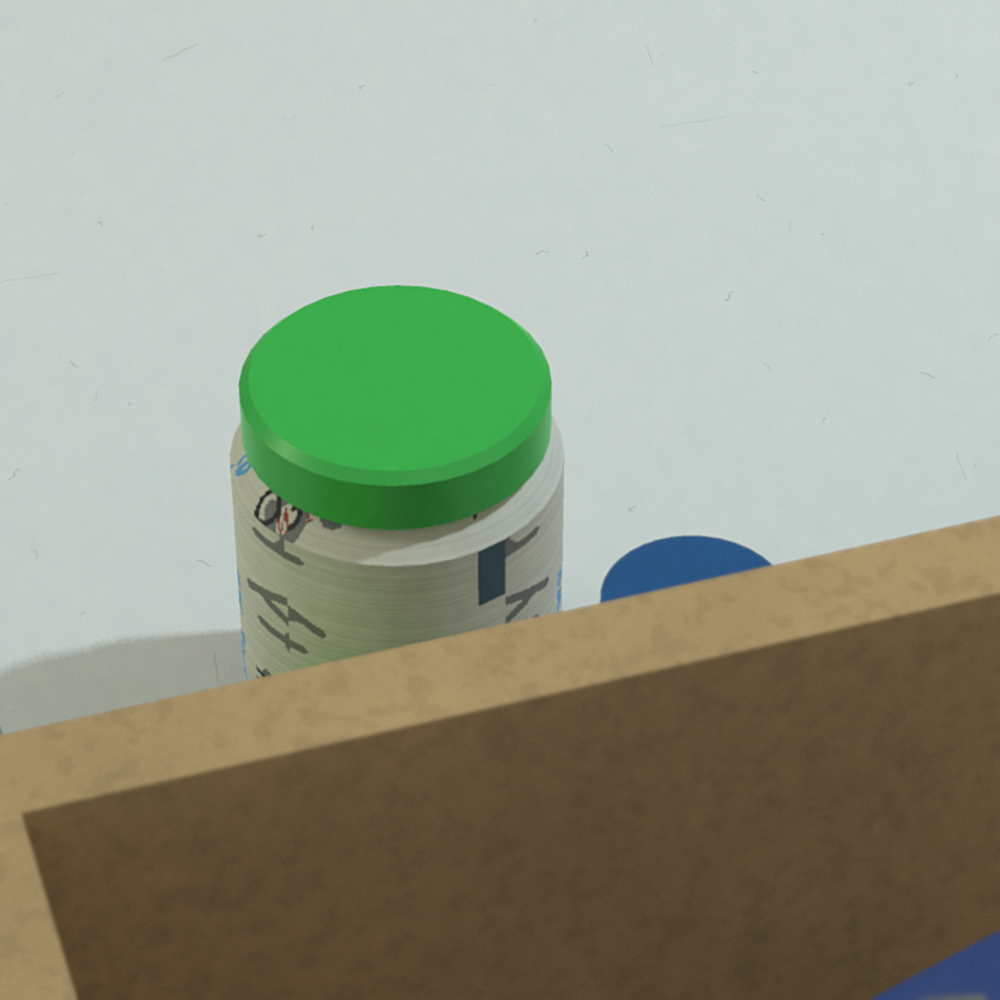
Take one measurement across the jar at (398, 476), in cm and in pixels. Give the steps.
True span ≈ 6.5 cm
Opposite edges: (232, 488), (563, 466)
Span in the image = sqrt((563 - 232)^2 + (488 - 466)^2) = 332 px
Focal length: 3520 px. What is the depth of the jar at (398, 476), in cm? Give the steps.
Depth = focal length * true span / span in the image = 3520 * 6.5 / 332 = 68.9 cm
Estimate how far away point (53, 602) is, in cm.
77.6
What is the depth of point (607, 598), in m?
0.556
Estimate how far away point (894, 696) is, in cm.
46.1
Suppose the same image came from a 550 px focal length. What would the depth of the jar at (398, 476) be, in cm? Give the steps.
Depth = focal length * true span / span in the image = 550 * 6.5 / 332 = 10.8 cm
